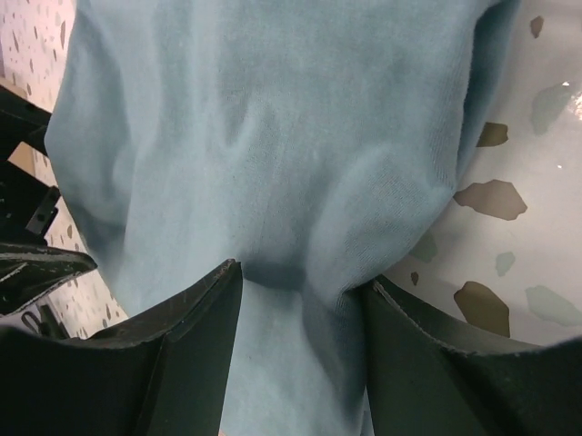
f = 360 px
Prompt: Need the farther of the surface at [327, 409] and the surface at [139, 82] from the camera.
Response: the surface at [139, 82]

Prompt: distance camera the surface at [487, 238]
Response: 11.4 cm

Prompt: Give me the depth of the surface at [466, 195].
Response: 11.6 cm

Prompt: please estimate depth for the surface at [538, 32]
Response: 9.6 cm

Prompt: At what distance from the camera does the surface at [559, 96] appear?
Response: 9.5 cm

